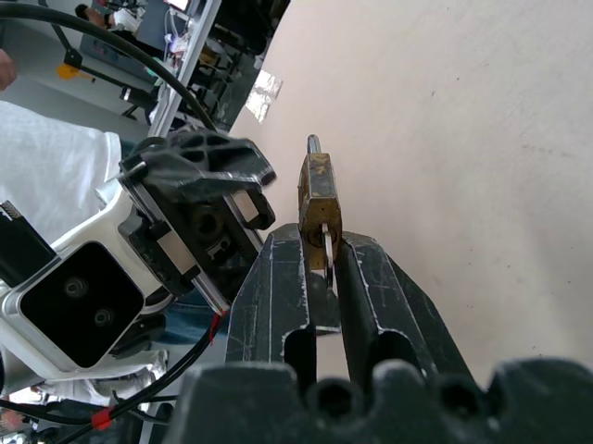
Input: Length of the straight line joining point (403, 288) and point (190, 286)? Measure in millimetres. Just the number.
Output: 123
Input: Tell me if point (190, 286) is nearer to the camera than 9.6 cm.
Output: No.
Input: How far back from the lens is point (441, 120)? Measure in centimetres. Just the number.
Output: 21.1
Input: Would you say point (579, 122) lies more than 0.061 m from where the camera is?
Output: Yes.
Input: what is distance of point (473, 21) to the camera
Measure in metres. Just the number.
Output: 0.213
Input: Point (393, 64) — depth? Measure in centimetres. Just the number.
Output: 26.9
